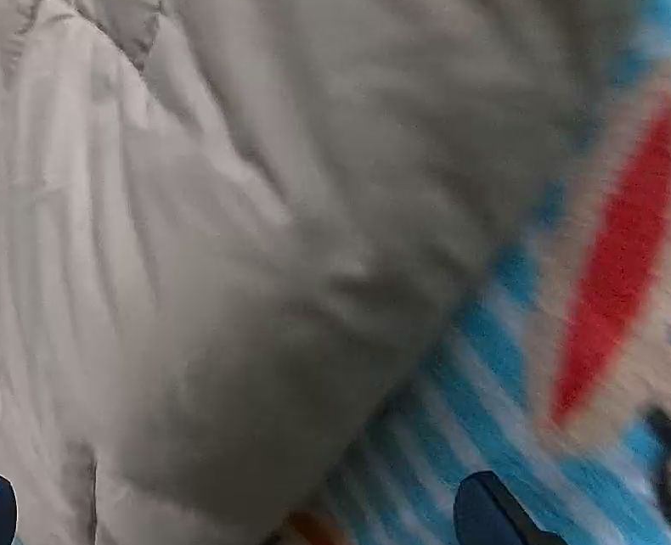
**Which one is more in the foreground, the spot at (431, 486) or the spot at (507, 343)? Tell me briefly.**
The spot at (507, 343), by the look of it.

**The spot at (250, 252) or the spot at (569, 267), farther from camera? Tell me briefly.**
The spot at (569, 267) is deeper.

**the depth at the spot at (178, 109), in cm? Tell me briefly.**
It's about 7.0 cm away.

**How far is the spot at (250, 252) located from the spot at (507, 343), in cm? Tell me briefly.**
Estimated: 7.2 cm.

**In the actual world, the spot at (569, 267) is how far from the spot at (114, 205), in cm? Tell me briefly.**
It comes to 8.9 cm.

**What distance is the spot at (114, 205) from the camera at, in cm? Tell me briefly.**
Roughly 8.1 cm from the viewpoint.

